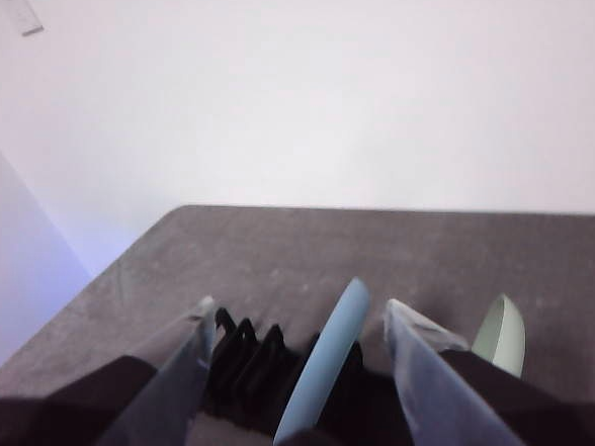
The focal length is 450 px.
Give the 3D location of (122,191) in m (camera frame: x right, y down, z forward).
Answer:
(-0.466, -0.084, 1.227)

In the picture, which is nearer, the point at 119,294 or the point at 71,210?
the point at 119,294

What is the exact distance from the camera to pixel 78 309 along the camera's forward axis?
0.91m

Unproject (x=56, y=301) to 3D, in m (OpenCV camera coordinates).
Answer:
(-0.790, 0.259, 1.507)

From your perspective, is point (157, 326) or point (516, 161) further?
point (157, 326)

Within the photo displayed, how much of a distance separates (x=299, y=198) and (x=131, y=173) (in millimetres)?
472

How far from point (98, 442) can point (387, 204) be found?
0.84m

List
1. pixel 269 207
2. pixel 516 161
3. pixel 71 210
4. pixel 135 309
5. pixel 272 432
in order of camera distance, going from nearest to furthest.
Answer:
pixel 272 432 → pixel 516 161 → pixel 135 309 → pixel 269 207 → pixel 71 210

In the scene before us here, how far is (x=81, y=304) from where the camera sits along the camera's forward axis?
36.24 inches

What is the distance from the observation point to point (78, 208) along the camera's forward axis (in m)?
1.38

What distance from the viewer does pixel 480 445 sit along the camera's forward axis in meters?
0.08

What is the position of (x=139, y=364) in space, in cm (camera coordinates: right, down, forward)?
(-3.1, 2.8, 9.1)

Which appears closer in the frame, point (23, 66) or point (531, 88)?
point (531, 88)

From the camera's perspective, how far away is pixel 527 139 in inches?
26.94

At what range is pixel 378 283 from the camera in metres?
0.72

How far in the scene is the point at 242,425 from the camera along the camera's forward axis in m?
0.58

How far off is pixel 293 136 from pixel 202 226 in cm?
31.9

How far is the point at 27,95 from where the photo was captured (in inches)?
44.65

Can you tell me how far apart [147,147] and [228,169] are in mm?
217

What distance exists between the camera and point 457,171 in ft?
2.52

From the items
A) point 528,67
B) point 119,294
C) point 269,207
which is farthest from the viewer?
point 269,207

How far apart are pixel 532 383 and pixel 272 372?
31.6 centimetres

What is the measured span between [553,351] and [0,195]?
4.681 feet
